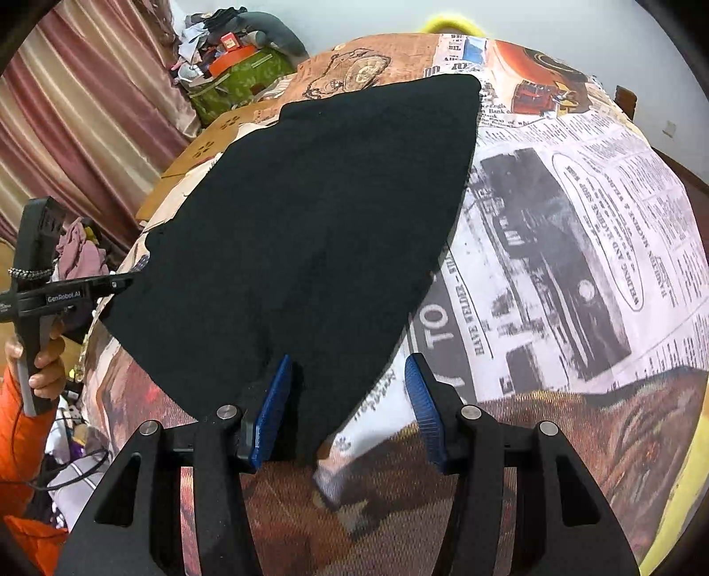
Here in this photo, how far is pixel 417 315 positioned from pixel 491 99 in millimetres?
276

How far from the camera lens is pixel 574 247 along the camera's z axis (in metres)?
0.13

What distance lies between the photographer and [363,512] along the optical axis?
0.267 ft

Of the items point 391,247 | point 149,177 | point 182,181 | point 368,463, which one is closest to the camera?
point 368,463

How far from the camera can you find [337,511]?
0.08m

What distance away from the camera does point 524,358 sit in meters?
0.12

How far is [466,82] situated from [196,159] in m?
0.72

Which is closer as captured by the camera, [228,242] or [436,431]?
[436,431]

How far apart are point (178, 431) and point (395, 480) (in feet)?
0.27

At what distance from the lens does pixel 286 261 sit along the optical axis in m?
0.16

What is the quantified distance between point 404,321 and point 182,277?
0.16 metres

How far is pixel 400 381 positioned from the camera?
120 millimetres

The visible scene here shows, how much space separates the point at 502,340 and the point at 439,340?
0.03 m

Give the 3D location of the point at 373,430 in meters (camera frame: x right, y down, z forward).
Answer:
(0.011, 0.056, 0.105)

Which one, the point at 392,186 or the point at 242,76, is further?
the point at 242,76

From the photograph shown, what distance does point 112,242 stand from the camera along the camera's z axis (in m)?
1.18

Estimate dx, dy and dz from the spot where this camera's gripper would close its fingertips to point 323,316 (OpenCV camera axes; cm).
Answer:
(-1.3, -2.6, 0.9)

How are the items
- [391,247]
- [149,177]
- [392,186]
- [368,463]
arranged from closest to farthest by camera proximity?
[368,463] → [391,247] → [392,186] → [149,177]

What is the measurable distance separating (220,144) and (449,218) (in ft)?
2.38

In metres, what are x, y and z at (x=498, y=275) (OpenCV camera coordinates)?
(0.090, -0.012, 0.144)

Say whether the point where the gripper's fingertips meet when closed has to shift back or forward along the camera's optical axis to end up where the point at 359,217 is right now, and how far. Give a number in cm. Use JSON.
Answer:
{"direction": "forward", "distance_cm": 3.5}

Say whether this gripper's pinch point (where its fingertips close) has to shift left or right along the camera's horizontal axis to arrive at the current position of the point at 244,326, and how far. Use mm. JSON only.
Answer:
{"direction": "left", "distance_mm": 58}

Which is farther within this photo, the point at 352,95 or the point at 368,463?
the point at 352,95

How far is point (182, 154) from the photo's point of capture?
2.379ft

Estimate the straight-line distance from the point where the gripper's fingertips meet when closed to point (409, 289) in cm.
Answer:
5.2

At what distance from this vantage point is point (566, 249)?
0.13 meters

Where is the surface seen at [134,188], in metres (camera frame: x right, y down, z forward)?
(-1.257, -0.642, 1.178)
